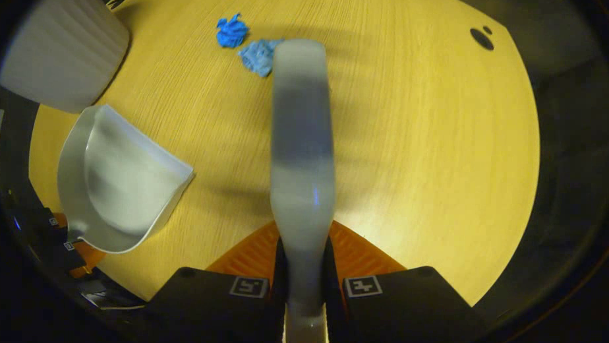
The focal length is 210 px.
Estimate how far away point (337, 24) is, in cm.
20.5
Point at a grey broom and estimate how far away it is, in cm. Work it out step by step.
Pixel: (301, 128)
Endpoints: (271, 205), (333, 205)
Size in the image = 333 - 271 = 62 px
True size ≈ 3.1 cm
Distance = focal length * true size / size in the image = 210 * 3.1 / 62 = 10.5 cm
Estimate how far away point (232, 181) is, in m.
0.179
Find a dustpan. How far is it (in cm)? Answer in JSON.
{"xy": [121, 181], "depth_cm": 17.8}
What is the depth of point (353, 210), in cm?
17.2
